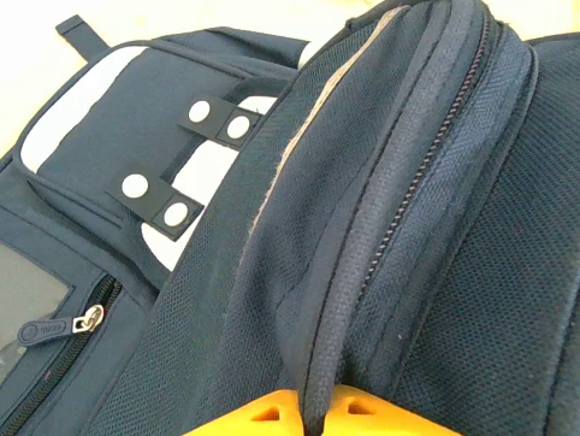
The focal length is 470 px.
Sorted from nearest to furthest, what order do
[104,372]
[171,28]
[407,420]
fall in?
[407,420]
[104,372]
[171,28]

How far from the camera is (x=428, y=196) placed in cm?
8.7

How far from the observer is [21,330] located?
25.9 cm

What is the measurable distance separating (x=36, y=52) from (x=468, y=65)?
45.5 centimetres

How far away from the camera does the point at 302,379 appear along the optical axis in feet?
0.253

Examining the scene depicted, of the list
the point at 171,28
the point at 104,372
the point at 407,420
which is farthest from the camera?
the point at 171,28

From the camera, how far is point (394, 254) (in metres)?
0.086

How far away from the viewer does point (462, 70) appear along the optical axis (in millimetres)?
91

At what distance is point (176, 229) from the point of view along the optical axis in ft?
0.888

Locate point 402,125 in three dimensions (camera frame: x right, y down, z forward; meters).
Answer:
(0.020, -0.016, 0.084)

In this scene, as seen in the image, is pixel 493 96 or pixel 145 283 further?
pixel 145 283

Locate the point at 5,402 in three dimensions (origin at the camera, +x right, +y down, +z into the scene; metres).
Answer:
(-0.149, 0.097, 0.246)

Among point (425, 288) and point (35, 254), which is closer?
point (425, 288)

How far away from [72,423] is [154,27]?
13.62 inches

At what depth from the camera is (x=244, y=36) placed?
1.182 feet

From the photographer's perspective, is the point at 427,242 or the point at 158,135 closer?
the point at 427,242

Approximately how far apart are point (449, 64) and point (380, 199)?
0.099 feet

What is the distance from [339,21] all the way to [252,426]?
16.44 inches

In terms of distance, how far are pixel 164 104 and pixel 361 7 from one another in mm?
224

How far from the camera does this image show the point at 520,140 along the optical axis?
99 millimetres

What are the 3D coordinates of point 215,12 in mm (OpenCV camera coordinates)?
(-68, -188, 445)

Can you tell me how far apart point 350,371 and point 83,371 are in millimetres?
214

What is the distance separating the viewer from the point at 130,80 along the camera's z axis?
12.97 inches
